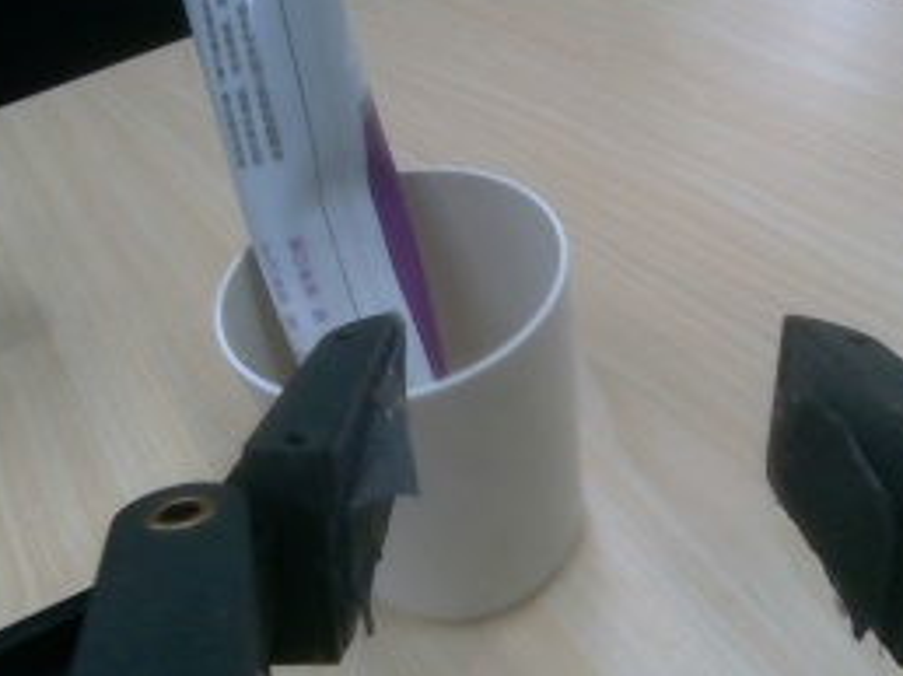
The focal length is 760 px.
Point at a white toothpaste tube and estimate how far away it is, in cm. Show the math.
Pixel: (334, 239)
Endpoints: (228, 159), (376, 117)
Size in the image = √((376 − 228)² + (159 − 117)²) = 154 px
Actual size ≈ 3.2 cm
Depth = focal length × actual size ÷ size in the image = 760 × 3.2 ÷ 154 = 15.8 cm
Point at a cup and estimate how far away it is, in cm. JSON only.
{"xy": [481, 537], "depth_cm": 17.8}
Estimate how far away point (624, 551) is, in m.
0.21
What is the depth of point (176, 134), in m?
0.43
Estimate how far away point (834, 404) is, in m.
0.08
